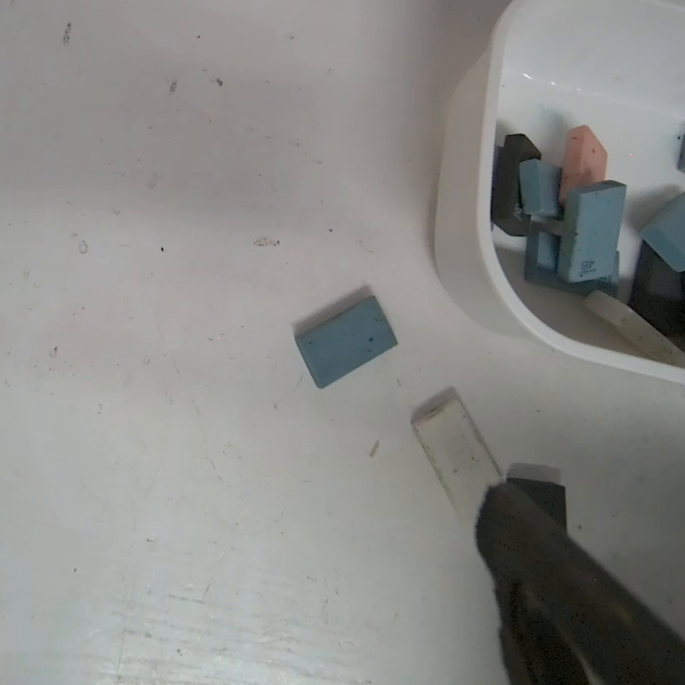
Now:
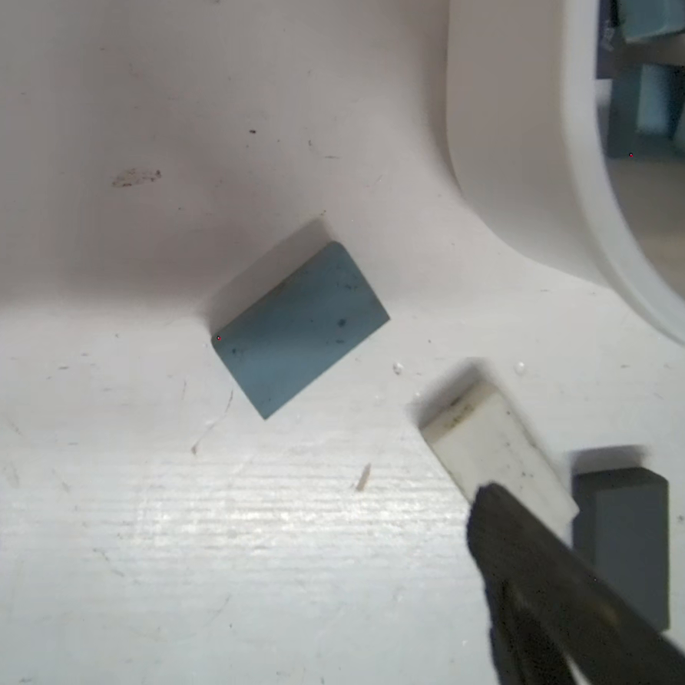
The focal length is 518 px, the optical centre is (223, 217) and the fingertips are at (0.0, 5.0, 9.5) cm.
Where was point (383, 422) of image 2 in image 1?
[389, 413]
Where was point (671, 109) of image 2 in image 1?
[554, 256]
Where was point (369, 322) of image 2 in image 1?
[386, 342]
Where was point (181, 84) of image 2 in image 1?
[296, 199]
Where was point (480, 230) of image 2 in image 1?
[453, 307]
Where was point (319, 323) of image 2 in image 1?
[358, 337]
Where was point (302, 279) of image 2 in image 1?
[351, 311]
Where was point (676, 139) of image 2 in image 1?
[558, 273]
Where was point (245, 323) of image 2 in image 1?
[317, 328]
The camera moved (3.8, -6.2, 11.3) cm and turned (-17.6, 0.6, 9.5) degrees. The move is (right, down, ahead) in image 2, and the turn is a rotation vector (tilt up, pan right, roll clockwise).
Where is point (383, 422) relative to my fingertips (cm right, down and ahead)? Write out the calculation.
In image 1: (389, 413)
Lens distortion: small
With the camera's turn undone = (389, 413) rotated by (17.6, -0.6, -9.5) degrees = (389, 218)
Disparity in y = 218 - 422 = -204 px
Pixels from centre = 218 - 217 = 1 px
Depth = (focal length * move down - pixels from centre * move ahead) / disparity = (518 * (-6.2) - 1 * 11.3) / (-204) = (-3211.6 - 11.3) / (-204) = -3222.9 / (-204) = 15.8 cm
Right of the camera ~ 4.9 cm
Down from the camera ~ 5.9 cm
From the fingertips = (right, down, depth) - fingertips = (4.9, 5.9, 15.8) - (0.0, 5.0, 9.5) = (4.9, 0.9, 6.3) cm
Between the fingers? no
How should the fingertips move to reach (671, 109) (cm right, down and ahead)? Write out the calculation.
In image 1: (554, 256)
Lens distortion: small
With the camera's turn undone = (554, 256) rotated by (17.6, -0.6, -9.5) degrees = (548, 38)
Disparity in x = 548 - 671 = -123 px
Pixels from centre = 548 - 223 = 325 px
Depth = (focal length * move right - pixels from centre * move ahead) / disparity = (518 * 3.8 - 325 * 11.3) / (-123) = (1968.4 - 3672.5) / (-123) = -1704.1 / (-123) = 13.9 cm
Right of the camera ~ 12.1 cm
Down from the camera ~ -2.7 cm
From the fingertips = (right, down, depth) - fingertips = (12.1, -2.7, 13.9) - (0.0, 5.0, 9.5) = (12.1, -7.7, 4.4) cm
Between the fingers? no
